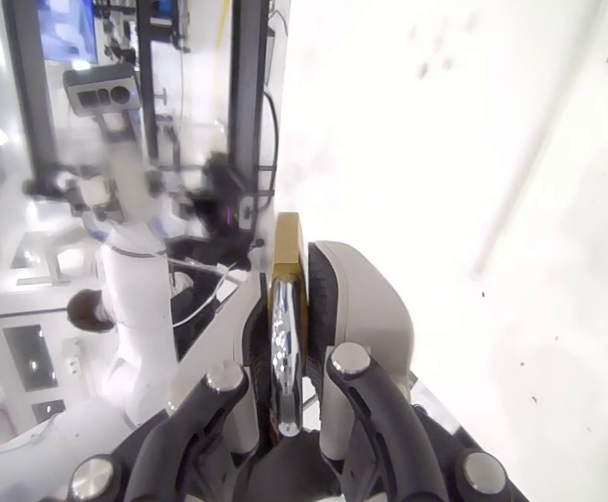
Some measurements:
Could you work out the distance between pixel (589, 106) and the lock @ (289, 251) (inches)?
roughly 7.0 inches
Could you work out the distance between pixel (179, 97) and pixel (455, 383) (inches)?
roughly 166.0 inches
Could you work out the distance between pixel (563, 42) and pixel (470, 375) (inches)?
roughly 8.2 inches
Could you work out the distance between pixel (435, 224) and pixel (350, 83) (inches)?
roughly 6.9 inches
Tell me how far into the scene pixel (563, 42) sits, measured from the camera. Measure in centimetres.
19.4 centimetres or so.
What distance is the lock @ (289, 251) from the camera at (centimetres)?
Its depth is about 10.9 centimetres.
